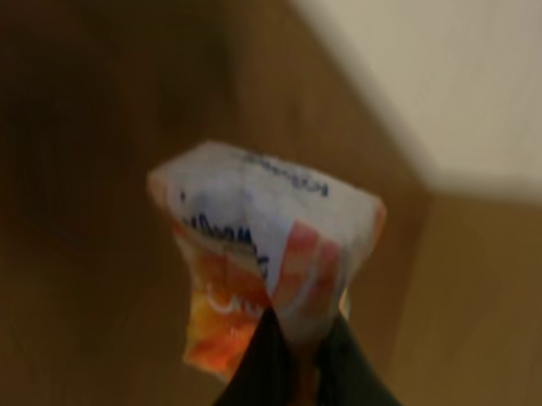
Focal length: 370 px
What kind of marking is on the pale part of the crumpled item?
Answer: Dark printed lettering
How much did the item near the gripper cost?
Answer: The photo doesn't show a price, so I can't tell what it cost.
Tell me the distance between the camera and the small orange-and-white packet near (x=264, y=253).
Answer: 8.0 centimeters
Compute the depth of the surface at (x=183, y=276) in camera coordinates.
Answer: 23.1 centimeters
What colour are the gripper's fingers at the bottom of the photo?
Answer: The gripper's fingers are black.
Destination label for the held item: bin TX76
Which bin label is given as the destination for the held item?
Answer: The destination label given is TX76.
